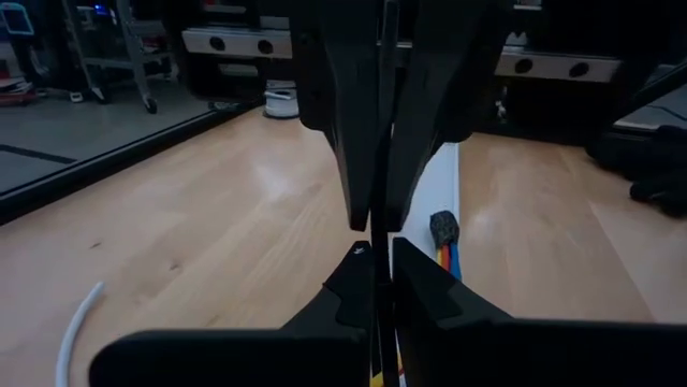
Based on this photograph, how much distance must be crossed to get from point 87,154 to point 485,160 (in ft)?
8.179

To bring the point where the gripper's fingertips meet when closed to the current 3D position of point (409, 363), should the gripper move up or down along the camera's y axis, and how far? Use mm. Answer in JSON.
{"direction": "down", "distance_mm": 18}

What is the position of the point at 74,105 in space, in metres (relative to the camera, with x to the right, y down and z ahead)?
(-2.373, -0.792, 3.010)

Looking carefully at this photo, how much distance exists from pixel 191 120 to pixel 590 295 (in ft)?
1.560

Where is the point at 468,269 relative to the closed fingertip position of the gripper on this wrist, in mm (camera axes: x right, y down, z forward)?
(80, 34, 144)

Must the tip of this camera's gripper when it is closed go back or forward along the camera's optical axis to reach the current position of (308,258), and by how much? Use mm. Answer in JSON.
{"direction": "forward", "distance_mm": 148}

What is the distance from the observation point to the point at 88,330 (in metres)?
0.195

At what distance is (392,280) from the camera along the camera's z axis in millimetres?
89

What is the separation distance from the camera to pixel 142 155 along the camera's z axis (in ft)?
1.287

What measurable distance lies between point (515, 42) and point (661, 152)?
407 millimetres

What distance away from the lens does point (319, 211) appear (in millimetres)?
316

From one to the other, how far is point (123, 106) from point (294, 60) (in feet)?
11.743

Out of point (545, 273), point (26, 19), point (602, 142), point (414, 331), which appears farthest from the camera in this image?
point (26, 19)

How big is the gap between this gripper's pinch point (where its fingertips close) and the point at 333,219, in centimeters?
19.6

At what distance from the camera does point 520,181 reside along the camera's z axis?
1.273 ft

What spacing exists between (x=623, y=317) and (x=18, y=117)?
12.210ft

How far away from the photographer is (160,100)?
3260mm

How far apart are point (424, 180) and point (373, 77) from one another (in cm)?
29.0

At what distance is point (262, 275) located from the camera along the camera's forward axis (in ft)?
0.786

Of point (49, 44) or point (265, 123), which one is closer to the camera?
point (265, 123)

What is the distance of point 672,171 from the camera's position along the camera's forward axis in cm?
37.6

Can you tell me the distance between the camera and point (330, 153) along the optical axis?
17.12 inches

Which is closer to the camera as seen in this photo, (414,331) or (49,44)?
(414,331)

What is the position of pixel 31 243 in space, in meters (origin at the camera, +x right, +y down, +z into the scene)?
(-0.236, 0.035, 0.258)

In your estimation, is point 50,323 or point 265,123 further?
point 265,123

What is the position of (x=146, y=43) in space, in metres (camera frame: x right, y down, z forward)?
(-1.916, -1.469, 3.312)

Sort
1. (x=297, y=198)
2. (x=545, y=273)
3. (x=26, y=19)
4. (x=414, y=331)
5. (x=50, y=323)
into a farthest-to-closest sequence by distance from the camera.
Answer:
(x=26, y=19) → (x=297, y=198) → (x=545, y=273) → (x=50, y=323) → (x=414, y=331)
